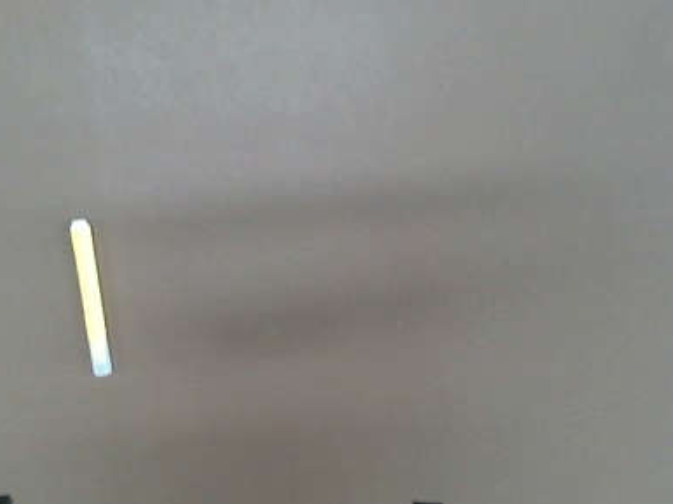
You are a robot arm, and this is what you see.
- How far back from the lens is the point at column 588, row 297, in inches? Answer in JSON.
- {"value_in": 23.3}
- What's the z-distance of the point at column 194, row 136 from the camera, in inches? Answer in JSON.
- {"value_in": 20.9}
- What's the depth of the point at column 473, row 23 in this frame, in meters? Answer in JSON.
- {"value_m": 0.538}
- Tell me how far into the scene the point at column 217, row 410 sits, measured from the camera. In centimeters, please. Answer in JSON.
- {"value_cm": 57.8}
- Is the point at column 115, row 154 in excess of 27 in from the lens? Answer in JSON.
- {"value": false}
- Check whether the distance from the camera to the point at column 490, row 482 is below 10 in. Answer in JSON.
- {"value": false}
